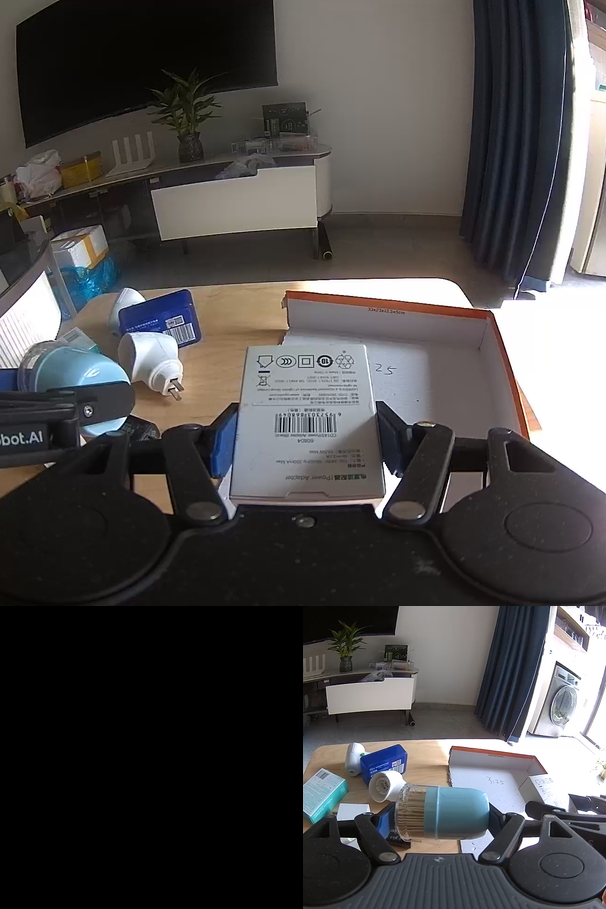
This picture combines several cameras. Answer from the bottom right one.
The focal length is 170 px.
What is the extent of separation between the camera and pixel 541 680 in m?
1.216

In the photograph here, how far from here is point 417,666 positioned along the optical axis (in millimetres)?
1410

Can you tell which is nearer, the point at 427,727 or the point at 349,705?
the point at 349,705

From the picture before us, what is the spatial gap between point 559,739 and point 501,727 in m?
1.093

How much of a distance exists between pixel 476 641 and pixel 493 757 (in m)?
1.495

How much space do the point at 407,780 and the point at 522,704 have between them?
113.7cm

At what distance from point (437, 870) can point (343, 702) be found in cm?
122.8

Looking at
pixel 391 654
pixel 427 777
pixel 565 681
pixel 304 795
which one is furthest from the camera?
pixel 565 681

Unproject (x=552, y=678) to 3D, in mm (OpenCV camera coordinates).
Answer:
(985, -789, 1411)

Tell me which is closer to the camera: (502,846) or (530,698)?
(502,846)

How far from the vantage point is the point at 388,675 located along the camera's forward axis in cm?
102.8

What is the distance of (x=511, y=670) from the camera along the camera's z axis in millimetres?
1242

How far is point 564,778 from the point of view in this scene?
1.255 metres

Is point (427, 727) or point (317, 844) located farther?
point (427, 727)

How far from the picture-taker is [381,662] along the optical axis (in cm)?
109.5

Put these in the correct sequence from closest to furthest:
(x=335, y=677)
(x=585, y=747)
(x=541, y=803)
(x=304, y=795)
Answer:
(x=541, y=803), (x=304, y=795), (x=335, y=677), (x=585, y=747)

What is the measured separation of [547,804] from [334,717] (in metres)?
1.688

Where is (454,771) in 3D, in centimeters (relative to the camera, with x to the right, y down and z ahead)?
(-0.1, 3.2, 39.0)

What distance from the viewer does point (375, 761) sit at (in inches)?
11.31

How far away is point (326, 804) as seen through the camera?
223 millimetres

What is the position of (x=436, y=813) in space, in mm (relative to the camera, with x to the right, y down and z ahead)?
(-11, 36, 108)

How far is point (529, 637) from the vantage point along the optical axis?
1009mm

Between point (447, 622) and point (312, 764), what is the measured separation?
5.109 ft
